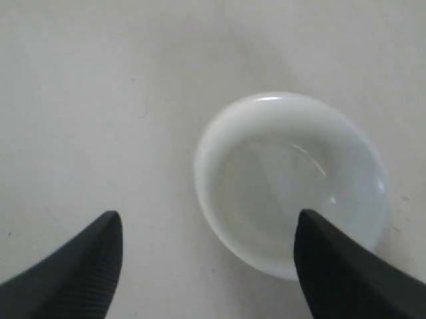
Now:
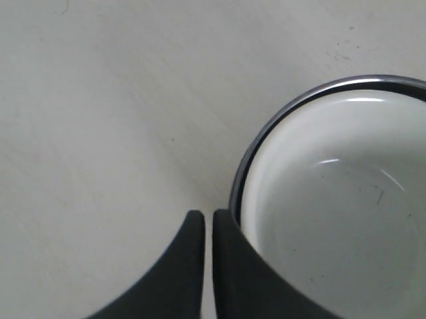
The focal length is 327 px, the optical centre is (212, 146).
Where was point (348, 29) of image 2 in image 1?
[401, 195]
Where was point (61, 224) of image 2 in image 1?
out of view
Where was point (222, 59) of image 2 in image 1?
[273, 196]
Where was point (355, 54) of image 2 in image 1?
[403, 222]
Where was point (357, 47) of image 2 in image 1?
[407, 216]
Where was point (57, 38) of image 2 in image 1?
[131, 141]
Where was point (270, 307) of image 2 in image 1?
on the gripper
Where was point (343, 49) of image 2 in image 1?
[392, 214]
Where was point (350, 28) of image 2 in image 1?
[403, 194]
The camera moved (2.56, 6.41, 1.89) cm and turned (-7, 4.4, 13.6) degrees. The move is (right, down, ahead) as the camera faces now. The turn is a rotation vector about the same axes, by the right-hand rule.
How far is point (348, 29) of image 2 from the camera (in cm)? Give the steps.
In image 1: (401, 195)
Lens distortion: small
Without the rotation = (401, 195) rotated by (7, -4.4, -13.6) degrees = (370, 113)
Parallax in y = 113 − 29 = 84 px
Pixels from centre = 113 − 146 = -33 px
Depth = (focal length × move down − pixels from centre × move ahead) ÷ parallax = (327 × 6.41 − (-33) × 1.89) ÷ 84 = (2096.07 − (-62.37)) ÷ 84 = 2158.44 ÷ 84 = 25.7 cm
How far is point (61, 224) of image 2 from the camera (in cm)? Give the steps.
In image 1: out of view, so can't triangulate
Estimated depth ≈ 21.1 cm
